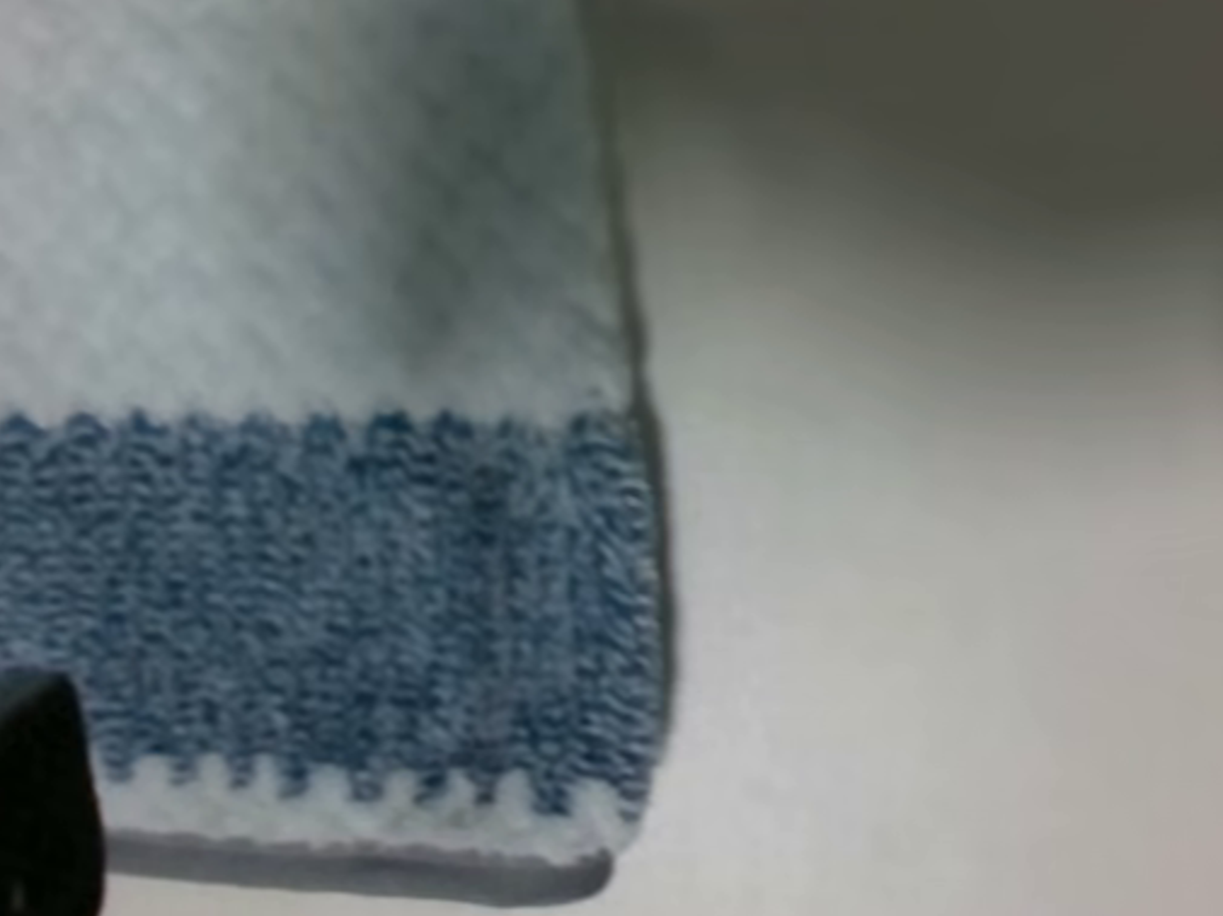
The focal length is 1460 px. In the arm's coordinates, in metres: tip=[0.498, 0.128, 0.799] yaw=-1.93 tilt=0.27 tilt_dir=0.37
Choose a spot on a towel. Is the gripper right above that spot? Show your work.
Towel: at (245, 434)
Where the gripper would land: (750, 551)
Gap right in the picture ≈ -0.061 m
Gap up in the picture ≈ 0.015 m
Picture right, in the arm's axes = (cos(yaw), sin(yaw)) = (cos(-1.93), sin(-1.93)) = (-0.352, -0.936)
Picture up, in the arm's axes = (-sin(yaw), cos(yaw)) = (0.936, -0.352)
Move = gap right × picture right + gap up × picture up = -0.061 × (-0.352, -0.936) + 0.015 × (0.936, -0.352) = (0.036, 0.052) m
Goal = tip + move = (0.498, 0.128) + (0.036, 0.052) = (0.534, 0.180) m
Length of the move = √(0.036² + 0.052²) = 0.063 m
Lined up (within 0.02 m)? 0.063 ≥ 0.02, so no
